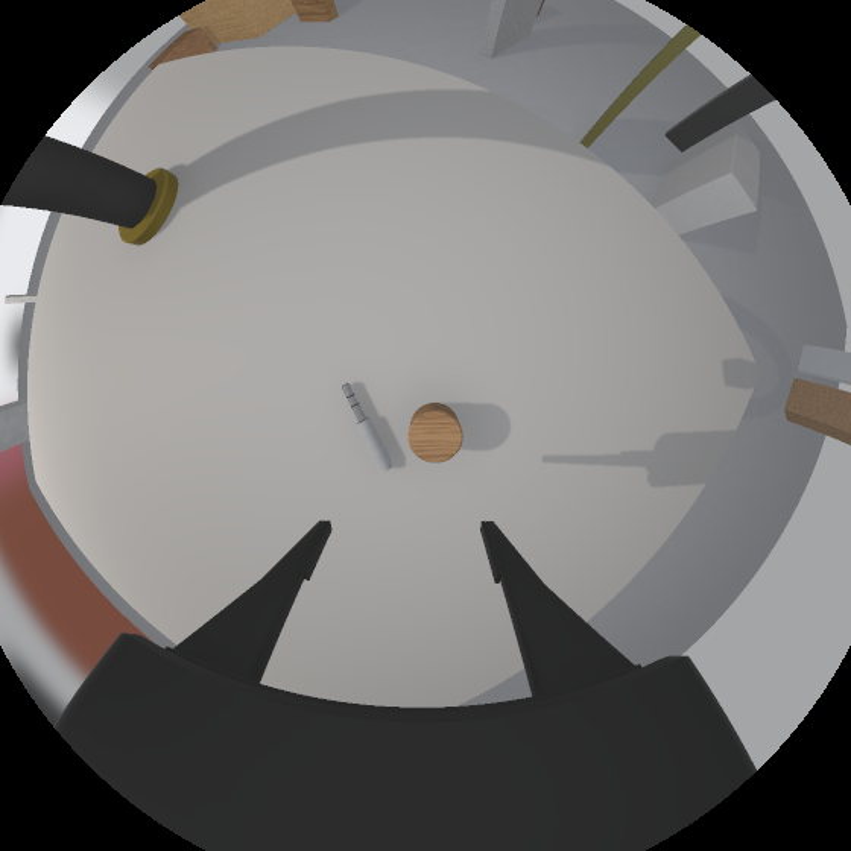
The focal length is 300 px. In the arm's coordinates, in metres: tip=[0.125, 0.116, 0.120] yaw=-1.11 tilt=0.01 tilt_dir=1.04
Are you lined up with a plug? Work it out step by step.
Plug: pixel (368, 430)
Where the gripper would land: (413, 452)
Gap right in the image ≈ -0.032 m
Gap up in the image ≈ 0.021 m
Image right, in the arm's axes = (cos(yaw), sin(yaw)) = (cos(-1.11), sin(-1.11)) = (0.445, -0.896)
Image up, in the arm's axes = (-sin(yaw), cos(yaw)) = (0.896, 0.445)
Move = gap right × image right + gap up × image up = -0.032 × (0.445, -0.896) + 0.021 × (0.896, 0.445) = (0.005, 0.038) m
New position = tip + move = (0.125, 0.116) + (0.005, 0.038) = (0.130, 0.154) m
Distance to move = √(0.005² + 0.038²) = 0.038 m
Lined up (within 0.02 m)? 0.038 ≥ 0.02, so no
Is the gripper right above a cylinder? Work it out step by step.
Cylinder: pixel (435, 433)
Where the gripper would land: (413, 452)
Gap right in the image ≈ 0.016 m
Gap up in the image ≈ 0.025 m
Image right, in the arm's axes = (cos(yaw), sin(yaw)) = (cos(-1.11), sin(-1.11)) = (0.445, -0.896)
Image up, in the arm's axes = (-sin(yaw), cos(yaw)) = (0.896, 0.445)
Move = gap right × image right + gap up × image up = 0.016 × (0.445, -0.896) + 0.025 × (0.896, 0.445) = (0.030, -0.003) m
New position = tip + move = (0.125, 0.116) + (0.030, -0.003) = (0.155, 0.113) m
Distance to move = √(0.030² + (-0.003)²) = 0.030 m
Lined up (within 0.02 m)? 0.030 ≥ 0.02, so no
